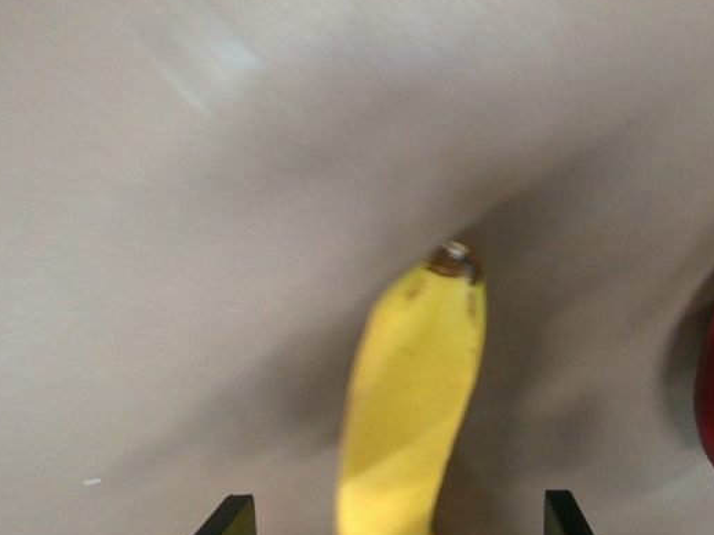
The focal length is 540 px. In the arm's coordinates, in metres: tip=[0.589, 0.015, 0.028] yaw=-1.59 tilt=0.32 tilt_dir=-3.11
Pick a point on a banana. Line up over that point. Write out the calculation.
Banana: at (418, 361)
Going straight down, the gripper lands at: (402, 504)
Offset right in the picture ~ 0.007 m
Offset up in the picture ~ 0.048 m
Picture right, in the arm's axes = (cos(yaw), sin(yaw)) = (cos(-1.59), sin(-1.59)) = (-0.019, -1.000)
Picture up, in the arm's axes = (-sin(yaw), cos(yaw)) = (1.000, -0.019)
Move = offset right * picture right + offset up * picture up = 0.007 * (-0.019, -1.000) + 0.048 * (1.000, -0.019) = (0.048, -0.008) m
New position = tip + move = (0.589, 0.015) + (0.048, -0.008) = (0.637, 0.007) m
Distance to move = sqrt(0.048**2 + (-0.008)**2) = 0.049 m
Lined up before the move (within 0.02 m)? 0.049 >= 0.02, so no
